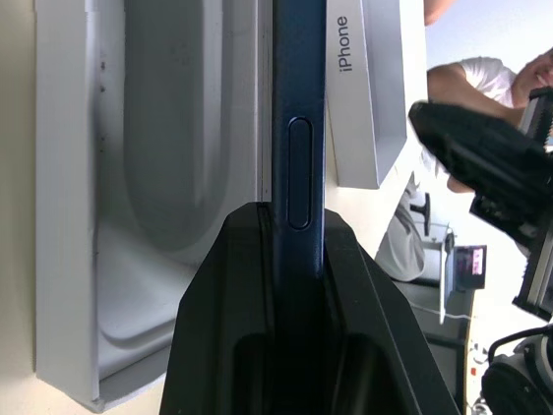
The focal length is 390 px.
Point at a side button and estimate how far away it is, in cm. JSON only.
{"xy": [300, 171], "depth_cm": 6.4}
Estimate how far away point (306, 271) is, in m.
0.06
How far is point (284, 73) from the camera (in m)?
0.07
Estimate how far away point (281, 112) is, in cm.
6.5
